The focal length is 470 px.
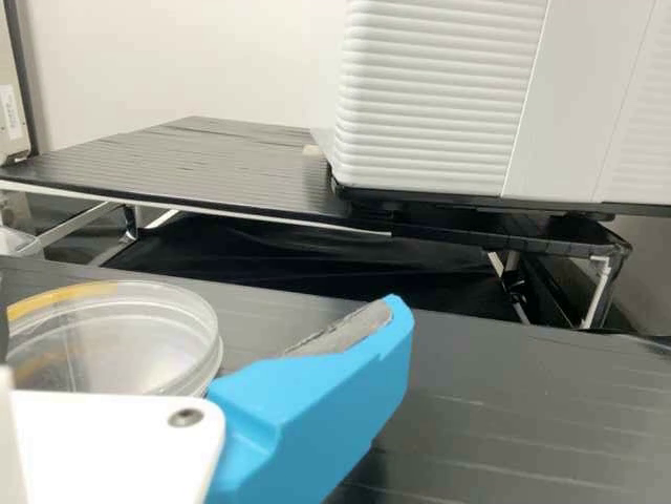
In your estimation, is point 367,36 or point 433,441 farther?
point 367,36

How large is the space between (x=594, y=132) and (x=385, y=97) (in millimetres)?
154

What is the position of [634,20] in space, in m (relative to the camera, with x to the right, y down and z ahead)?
(0.197, -0.151, 0.309)

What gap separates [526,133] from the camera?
1.121ft

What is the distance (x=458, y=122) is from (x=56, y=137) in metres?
1.044

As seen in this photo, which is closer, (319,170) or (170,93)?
(319,170)

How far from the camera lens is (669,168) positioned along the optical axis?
1.171 ft

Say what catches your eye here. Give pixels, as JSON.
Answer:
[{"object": "dish", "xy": [157, 333]}]

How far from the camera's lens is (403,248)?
2.530 ft

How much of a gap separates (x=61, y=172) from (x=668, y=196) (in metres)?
0.544

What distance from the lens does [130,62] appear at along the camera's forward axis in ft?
3.265

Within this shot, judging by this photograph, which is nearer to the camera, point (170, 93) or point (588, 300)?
point (588, 300)

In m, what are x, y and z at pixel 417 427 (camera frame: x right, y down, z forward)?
(0.032, 0.067, 0.181)

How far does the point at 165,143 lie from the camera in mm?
663

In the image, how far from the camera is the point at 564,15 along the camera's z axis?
1.015 ft

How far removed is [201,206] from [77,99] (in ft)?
2.594

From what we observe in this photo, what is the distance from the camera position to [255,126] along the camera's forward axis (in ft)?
2.835

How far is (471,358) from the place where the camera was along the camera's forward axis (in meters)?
0.224
